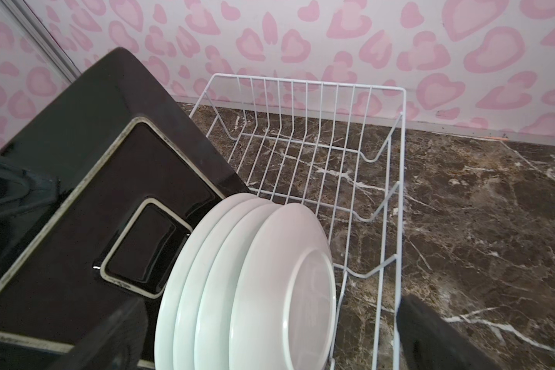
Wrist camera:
Input: Is the plate near (x=216, y=302) leftward or rightward of the gripper?
1: left
2: right
Output: 1
Input: Estimate how far from the lens the plate near (x=216, y=302) is.
1: 134 millimetres
2: 208 millimetres
Output: 2
